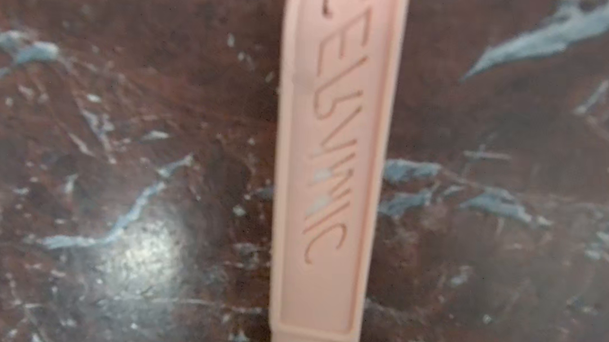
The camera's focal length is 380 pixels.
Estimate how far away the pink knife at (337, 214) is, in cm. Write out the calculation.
Real size ≈ 2.0 cm
Endpoints: (273, 205), (375, 220)
Apparent size = √((375 - 273)² + (220 - 205)²) = 103 px
Depth = focal length · real size / apparent size = 380 · 2.0 / 103 = 7.4 cm
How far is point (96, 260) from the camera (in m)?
0.081
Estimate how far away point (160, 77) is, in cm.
6.8
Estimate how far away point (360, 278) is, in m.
0.079
